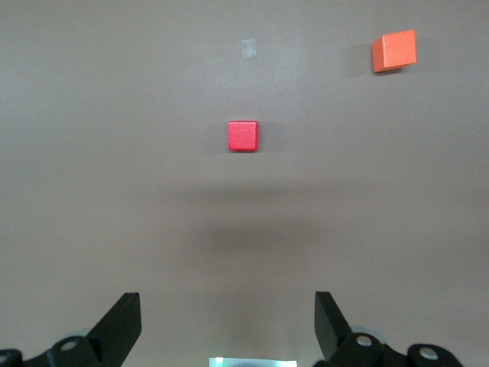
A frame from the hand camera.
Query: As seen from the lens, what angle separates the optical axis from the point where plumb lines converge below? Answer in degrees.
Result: 13
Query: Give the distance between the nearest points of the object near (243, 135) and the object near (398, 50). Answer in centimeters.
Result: 21.2
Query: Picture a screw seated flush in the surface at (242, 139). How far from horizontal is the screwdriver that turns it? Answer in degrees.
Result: 89
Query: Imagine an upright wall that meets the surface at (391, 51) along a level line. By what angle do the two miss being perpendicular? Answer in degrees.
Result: 8
